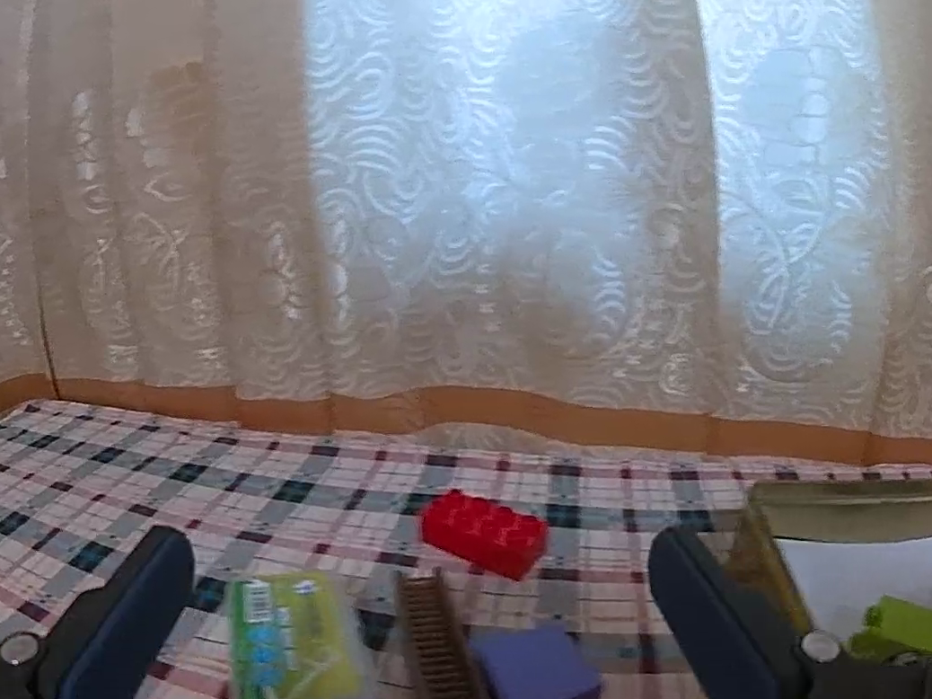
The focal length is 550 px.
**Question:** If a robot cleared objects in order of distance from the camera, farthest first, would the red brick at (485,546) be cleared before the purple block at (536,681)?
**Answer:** Yes

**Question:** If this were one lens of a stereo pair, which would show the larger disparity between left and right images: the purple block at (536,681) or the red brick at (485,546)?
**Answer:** The purple block

